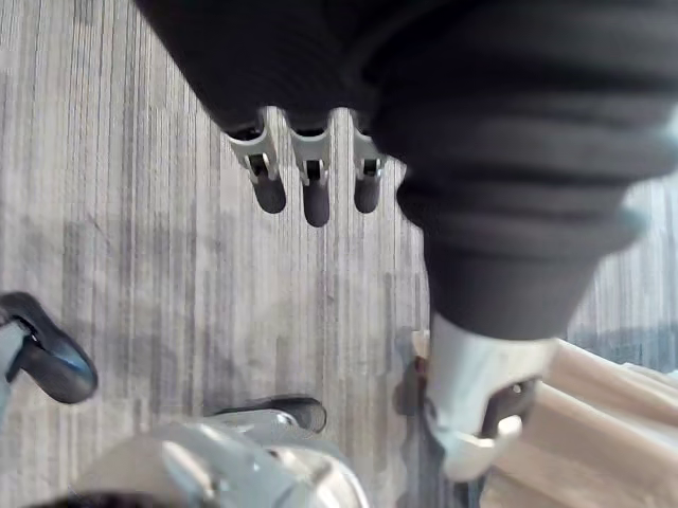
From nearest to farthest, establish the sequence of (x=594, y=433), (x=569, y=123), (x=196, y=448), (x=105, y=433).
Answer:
(x=569, y=123) < (x=196, y=448) < (x=594, y=433) < (x=105, y=433)

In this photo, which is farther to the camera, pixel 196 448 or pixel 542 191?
pixel 196 448

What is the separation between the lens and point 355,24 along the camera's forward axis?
0.057 meters

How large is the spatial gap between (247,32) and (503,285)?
0.246ft

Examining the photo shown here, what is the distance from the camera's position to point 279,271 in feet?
1.826

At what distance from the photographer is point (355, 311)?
59.3 centimetres

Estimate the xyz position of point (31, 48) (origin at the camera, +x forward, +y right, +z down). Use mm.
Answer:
(457, -468, -318)

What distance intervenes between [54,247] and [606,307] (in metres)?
1.103

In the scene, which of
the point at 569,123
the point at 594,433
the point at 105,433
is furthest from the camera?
the point at 105,433

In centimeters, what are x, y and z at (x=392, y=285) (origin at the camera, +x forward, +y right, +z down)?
(61.4, 8.4, 4.1)

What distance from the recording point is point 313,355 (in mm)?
570

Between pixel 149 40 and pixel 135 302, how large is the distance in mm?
419

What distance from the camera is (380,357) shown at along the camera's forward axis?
1.990 ft

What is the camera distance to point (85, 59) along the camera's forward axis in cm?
48.2

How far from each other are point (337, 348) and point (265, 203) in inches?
18.01

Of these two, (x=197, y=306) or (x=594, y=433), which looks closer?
(x=594, y=433)

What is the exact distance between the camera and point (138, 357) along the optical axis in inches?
19.47

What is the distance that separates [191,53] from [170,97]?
0.553m

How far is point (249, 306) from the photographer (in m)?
0.544

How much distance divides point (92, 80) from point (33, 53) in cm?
8.4

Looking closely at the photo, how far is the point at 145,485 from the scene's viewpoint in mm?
237

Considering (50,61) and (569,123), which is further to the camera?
(50,61)

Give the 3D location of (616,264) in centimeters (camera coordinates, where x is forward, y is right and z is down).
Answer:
(78.4, 65.3, 0.0)
